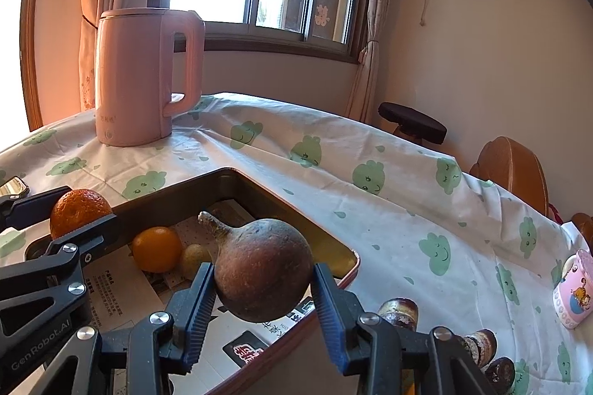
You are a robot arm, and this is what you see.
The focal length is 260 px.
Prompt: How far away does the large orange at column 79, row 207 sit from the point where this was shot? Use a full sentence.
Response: In camera coordinates, the large orange at column 79, row 207 has a depth of 13 cm.

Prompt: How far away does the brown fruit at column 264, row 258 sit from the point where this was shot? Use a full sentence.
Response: In camera coordinates, the brown fruit at column 264, row 258 has a depth of 10 cm.

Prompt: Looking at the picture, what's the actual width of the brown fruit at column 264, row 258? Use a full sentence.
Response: The real-world width of the brown fruit at column 264, row 258 is close to 4 cm.

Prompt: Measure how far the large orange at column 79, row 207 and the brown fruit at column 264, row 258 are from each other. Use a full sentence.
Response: The 3D distance between the large orange at column 79, row 207 and the brown fruit at column 264, row 258 comes to 12 cm.

